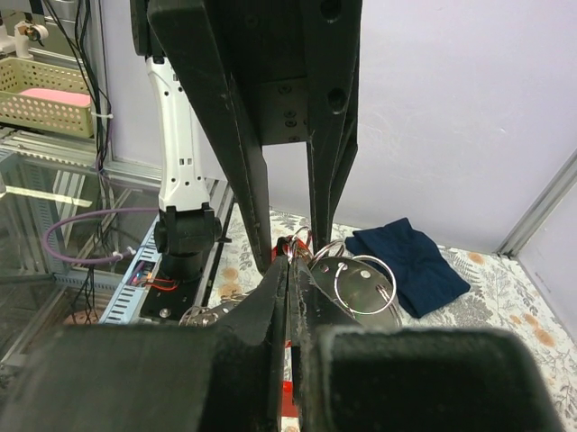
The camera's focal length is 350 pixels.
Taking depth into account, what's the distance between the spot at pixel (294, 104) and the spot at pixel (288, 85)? ~0.013 m
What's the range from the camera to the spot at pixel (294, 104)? ~0.174 m
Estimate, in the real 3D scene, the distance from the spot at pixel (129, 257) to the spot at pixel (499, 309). ~0.714 m
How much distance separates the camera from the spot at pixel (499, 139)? ~0.750 m
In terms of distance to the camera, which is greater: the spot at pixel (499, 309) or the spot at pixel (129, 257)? the spot at pixel (499, 309)
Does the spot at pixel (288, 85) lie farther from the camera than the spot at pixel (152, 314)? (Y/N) N
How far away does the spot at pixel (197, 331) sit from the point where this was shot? ~0.035 m
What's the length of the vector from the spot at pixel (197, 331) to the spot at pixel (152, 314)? ~0.534 m
